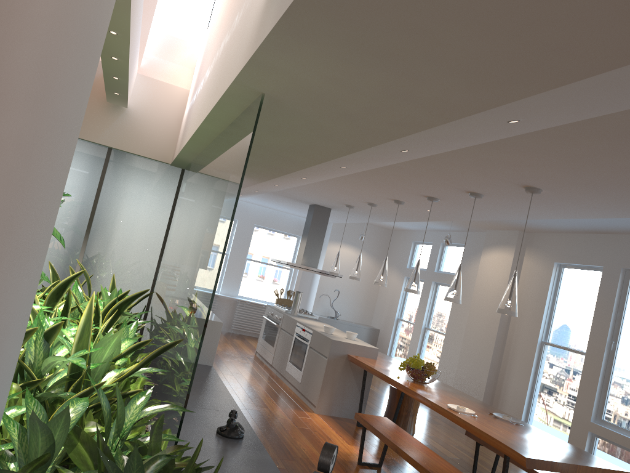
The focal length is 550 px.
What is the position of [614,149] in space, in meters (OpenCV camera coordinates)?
(1.62, -0.47, 2.94)

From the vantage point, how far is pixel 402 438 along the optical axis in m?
4.34

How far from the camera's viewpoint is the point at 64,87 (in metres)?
1.61

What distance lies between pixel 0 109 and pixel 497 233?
7.20 meters

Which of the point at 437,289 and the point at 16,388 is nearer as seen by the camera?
the point at 16,388

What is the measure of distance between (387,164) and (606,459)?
12.9 ft

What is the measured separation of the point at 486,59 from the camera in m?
1.68

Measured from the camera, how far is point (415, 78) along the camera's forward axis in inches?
77.2

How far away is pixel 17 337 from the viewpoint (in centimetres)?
163

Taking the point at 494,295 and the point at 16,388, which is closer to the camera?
the point at 16,388

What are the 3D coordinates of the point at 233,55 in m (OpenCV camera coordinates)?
(-0.41, -0.91, 2.74)

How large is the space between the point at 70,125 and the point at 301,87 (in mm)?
1026

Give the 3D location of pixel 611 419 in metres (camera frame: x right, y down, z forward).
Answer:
(3.08, 1.90, 5.67)

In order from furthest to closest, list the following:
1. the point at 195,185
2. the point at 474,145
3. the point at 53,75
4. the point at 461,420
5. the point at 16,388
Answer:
the point at 195,185 > the point at 461,420 > the point at 474,145 > the point at 16,388 > the point at 53,75

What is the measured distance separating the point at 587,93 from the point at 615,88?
0.09 m

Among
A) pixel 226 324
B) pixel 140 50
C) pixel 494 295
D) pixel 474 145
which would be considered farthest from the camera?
pixel 226 324

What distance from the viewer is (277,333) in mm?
7928

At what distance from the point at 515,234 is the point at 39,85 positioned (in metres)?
6.88

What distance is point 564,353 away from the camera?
6445 millimetres

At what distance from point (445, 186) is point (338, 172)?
37.9 inches

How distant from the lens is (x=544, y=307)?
6.80m

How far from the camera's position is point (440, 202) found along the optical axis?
5.70 m

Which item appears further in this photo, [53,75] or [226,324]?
[226,324]
